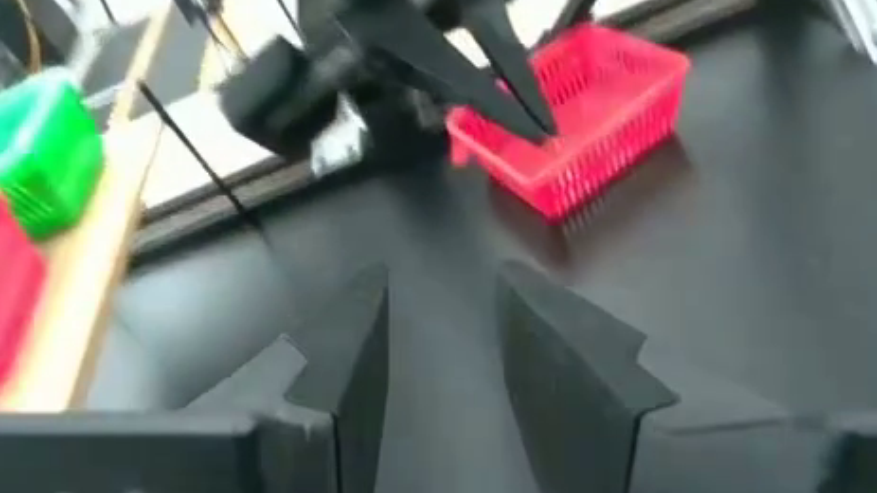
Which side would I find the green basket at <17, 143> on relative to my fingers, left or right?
Left

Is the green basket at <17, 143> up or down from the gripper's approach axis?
Down

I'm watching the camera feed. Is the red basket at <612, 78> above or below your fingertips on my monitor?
Above

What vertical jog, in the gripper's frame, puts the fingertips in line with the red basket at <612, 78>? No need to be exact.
Down: 0.04 m

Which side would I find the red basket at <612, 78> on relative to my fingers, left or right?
Right

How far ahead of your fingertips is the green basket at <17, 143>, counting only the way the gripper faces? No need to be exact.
0.29 m

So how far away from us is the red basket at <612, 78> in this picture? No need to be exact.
0.51 m

